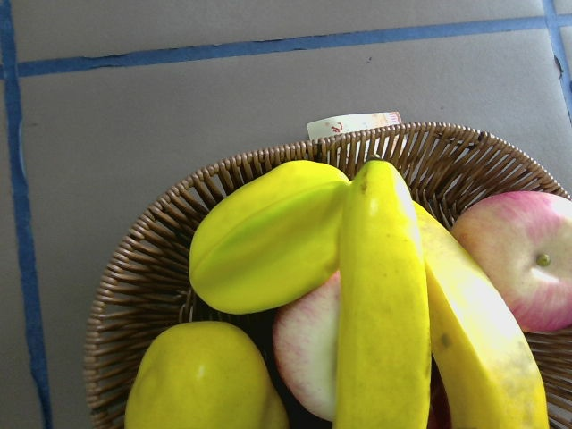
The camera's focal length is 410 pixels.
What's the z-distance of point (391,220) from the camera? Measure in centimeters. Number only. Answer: 18.0
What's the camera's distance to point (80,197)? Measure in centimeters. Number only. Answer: 26.5
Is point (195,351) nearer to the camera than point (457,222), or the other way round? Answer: point (195,351)
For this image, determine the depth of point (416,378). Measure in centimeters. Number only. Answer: 16.9
